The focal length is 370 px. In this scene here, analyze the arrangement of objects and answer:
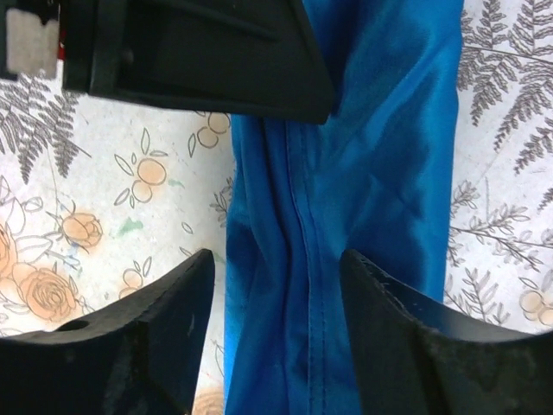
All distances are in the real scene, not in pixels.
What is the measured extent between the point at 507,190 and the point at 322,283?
0.08m

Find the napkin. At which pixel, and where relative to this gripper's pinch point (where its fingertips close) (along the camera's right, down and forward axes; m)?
(392, 130), offset (0.042, -0.048, -0.014)

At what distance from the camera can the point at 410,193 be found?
0.14 metres

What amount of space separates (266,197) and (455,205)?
3.01 inches

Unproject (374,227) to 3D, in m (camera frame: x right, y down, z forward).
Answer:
(0.038, 0.008, 0.143)

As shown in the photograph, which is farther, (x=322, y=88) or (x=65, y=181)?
(x=65, y=181)

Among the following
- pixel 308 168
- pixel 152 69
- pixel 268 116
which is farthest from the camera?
pixel 308 168

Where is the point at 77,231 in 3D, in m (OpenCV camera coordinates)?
(-0.091, 0.011, 0.170)

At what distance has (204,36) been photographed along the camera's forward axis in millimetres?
98

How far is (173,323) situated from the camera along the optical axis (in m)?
0.09

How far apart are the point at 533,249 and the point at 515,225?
0.01 metres

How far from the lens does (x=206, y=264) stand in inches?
5.21

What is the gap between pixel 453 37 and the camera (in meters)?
0.13

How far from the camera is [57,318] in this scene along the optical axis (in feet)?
0.59

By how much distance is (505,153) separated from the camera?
144mm

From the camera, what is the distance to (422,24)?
4.84 inches

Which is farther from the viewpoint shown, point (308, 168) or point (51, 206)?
point (51, 206)
